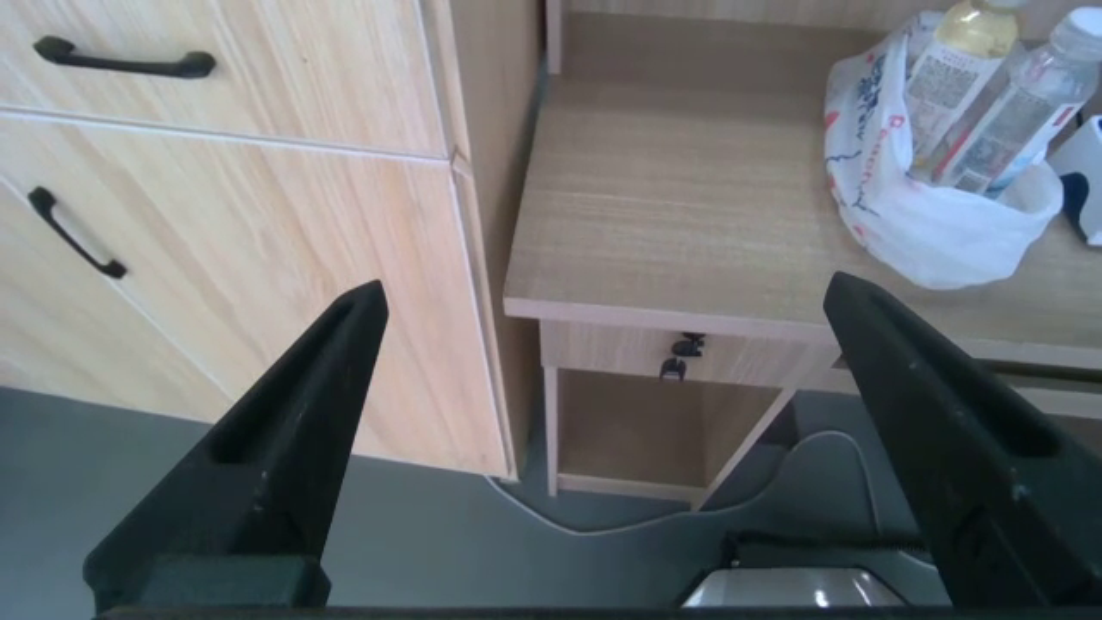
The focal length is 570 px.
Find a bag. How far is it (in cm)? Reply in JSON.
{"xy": [951, 238], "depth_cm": 45.9}
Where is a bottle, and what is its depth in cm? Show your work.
Location: (1020, 114)
Edge pixels: (1004, 85), (1058, 131)
Size in the image = sqrt((1058 - 1004)**2 + (131 - 85)**2) = 71 px
True size ~ 5.4 cm
Depth = focal length * true size / size in the image = 570 * 5.4 / 71 = 43.4 cm
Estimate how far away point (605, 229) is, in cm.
54.3
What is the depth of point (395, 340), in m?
0.678
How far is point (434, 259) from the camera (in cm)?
53.6
